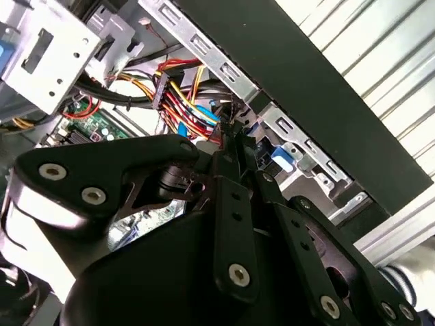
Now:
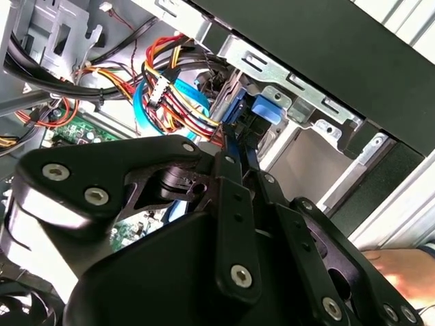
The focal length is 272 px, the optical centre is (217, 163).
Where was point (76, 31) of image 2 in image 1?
[119, 43]
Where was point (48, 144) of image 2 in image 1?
[63, 132]
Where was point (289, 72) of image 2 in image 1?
[307, 138]
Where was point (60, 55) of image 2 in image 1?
[100, 60]
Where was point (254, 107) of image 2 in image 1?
[273, 156]
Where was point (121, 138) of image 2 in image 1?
[130, 136]
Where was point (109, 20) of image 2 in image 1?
[144, 33]
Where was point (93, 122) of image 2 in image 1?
[109, 119]
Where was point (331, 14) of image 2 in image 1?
[347, 106]
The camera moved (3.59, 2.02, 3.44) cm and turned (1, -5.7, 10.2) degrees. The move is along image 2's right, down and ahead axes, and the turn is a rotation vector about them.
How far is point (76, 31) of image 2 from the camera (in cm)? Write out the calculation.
Match in image 1: (119, 43)
Lens distortion: small
Corrected for the turn = (119, 43) rotated by (-1, 5.7, -10.2) degrees = (131, 69)
Parallax in x = 131 - 76 = 55 px
Pixels from centre = 131 - 217 = -86 px
Depth = (focal length · move right - pixels from centre · move ahead) / parallax = (272 · 3.59 - (-86) · 3.44) / 55 = (976.48 - (-295.84)) / 55 = 1272.32 / 55 = 23.1 cm
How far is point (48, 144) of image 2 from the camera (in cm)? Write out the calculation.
Match in image 1: (63, 132)
Lens distortion: small
Corrected for the turn = (63, 132) rotated by (-1, 5.7, -10.2) degrees = (95, 162)
Parallax in x = 95 - 48 = 47 px
Pixels from centre = 95 - 217 = -122 px
Depth = (focal length · move right - pixels from centre · move ahead) / parallax = (272 · 3.59 - (-122) · 3.44) / 47 = (976.48 - (-419.68)) / 47 = 1396.16 / 47 = 29.7 cm
